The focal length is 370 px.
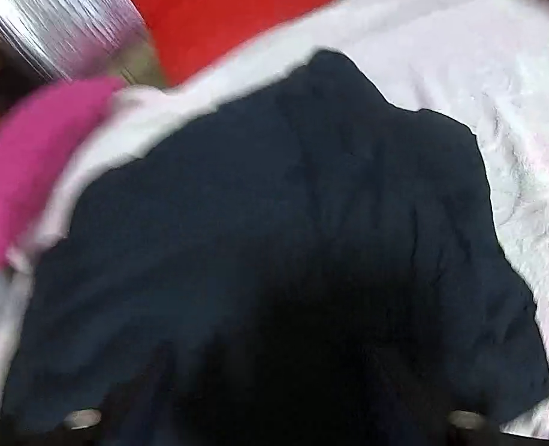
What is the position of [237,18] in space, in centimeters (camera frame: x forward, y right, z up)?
(62.2, -7.0, 39.1)

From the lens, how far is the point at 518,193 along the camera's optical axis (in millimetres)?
184

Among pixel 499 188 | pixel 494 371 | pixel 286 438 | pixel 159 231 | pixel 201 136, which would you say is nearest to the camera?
pixel 494 371

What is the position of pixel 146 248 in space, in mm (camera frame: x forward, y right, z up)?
(233, -85, -16)

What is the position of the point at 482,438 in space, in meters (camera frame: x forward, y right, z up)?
(0.060, 0.046, -0.046)

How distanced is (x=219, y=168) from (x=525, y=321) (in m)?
0.207

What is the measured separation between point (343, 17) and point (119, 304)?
47.4cm

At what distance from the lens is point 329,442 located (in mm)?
135

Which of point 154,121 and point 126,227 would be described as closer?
point 126,227

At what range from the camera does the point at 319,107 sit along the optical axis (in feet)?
0.799

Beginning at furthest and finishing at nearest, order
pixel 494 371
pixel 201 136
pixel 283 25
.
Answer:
1. pixel 283 25
2. pixel 201 136
3. pixel 494 371

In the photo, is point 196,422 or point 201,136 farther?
point 201,136

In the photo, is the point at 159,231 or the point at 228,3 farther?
the point at 228,3

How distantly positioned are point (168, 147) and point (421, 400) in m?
0.275

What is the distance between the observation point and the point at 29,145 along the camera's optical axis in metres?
0.510

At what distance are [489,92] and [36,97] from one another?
2.390 feet

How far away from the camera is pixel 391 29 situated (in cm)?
37.5

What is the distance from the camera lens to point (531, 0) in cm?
28.1

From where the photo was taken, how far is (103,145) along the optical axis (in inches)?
22.36

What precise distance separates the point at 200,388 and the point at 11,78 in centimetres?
109.5

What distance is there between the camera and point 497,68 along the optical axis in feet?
0.815

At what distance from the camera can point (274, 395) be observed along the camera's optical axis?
15.2 cm

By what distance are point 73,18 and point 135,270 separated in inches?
35.79
